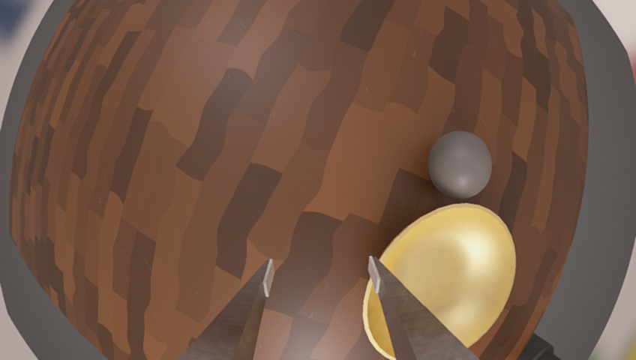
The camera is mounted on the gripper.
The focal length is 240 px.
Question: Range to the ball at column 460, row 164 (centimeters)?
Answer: 15.1

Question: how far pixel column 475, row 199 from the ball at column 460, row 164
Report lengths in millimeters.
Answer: 81

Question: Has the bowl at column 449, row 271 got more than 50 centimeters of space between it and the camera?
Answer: no

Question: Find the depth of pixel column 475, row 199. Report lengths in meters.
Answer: 0.203

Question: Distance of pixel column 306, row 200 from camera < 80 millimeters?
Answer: no

